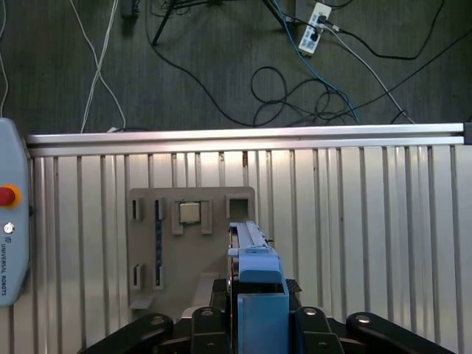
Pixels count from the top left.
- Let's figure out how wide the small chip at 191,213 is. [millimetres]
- 33 millimetres
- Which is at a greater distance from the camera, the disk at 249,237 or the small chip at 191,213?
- the small chip
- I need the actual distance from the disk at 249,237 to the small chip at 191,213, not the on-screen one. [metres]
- 0.304 metres
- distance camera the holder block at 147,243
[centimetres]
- 48.1 centimetres
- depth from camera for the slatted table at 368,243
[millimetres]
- 496 millimetres
